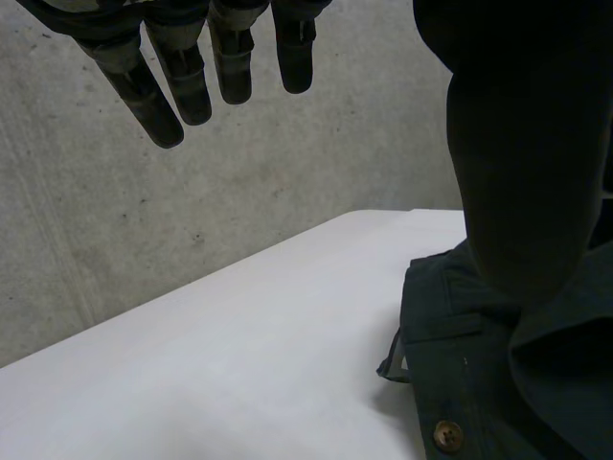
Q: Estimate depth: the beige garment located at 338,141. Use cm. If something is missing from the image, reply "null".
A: null
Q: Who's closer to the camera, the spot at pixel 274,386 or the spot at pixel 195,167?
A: The spot at pixel 274,386.
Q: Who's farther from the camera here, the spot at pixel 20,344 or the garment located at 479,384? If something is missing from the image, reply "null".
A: The spot at pixel 20,344.
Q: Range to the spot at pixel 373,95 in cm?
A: About 101.6 centimetres.
